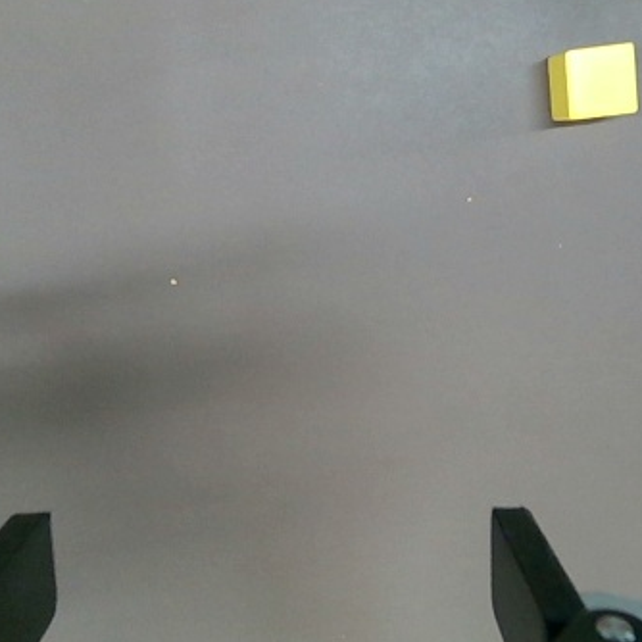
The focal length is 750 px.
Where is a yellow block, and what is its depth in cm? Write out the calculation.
Location: (592, 83)
Edges: (548, 89), (637, 78)
Apparent size = sqrt((637 - 548)^2 + (89 - 78)^2) = 90 px
True size ≈ 6.4 cm
Depth = focal length * true size / apparent size = 750 * 6.4 / 90 = 53.3 cm
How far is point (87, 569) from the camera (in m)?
0.649
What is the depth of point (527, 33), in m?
0.570
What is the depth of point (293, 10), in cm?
57.0
